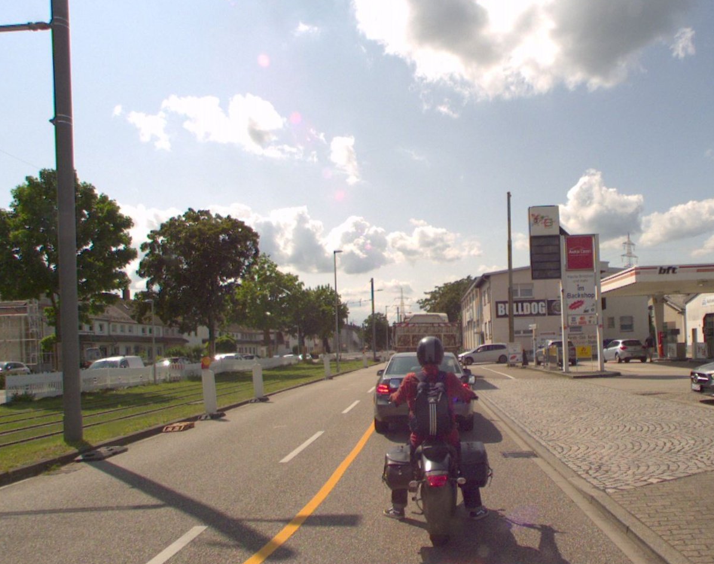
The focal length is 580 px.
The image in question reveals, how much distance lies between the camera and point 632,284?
29.2 meters

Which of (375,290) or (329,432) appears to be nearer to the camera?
(329,432)

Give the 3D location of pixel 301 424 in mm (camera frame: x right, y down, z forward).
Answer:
(-1100, 2967, 12108)

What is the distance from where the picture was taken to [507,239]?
36.5m

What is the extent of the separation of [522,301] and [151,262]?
2900cm

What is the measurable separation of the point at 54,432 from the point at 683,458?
12317 millimetres

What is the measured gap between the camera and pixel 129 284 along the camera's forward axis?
30153 millimetres

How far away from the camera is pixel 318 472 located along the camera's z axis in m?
7.29

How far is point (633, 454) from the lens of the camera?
7.02m

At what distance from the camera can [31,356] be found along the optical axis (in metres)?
51.9

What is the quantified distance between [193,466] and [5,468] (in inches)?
104

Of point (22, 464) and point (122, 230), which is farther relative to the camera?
point (122, 230)

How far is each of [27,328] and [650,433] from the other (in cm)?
5376

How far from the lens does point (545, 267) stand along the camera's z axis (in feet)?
82.1

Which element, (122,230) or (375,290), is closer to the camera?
(122,230)

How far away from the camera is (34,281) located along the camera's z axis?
24.9 meters

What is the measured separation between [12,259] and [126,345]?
45382 mm

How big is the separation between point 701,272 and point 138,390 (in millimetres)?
27738

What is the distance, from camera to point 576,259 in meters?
24.8

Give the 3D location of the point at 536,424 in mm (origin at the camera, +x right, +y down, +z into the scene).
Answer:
(3369, 2617, 10256)

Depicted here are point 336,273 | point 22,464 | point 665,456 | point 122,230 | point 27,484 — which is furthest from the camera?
point 336,273

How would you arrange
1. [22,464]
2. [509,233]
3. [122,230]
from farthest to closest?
[509,233]
[122,230]
[22,464]

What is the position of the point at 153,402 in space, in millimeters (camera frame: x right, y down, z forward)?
(-6932, 4212, 20762)
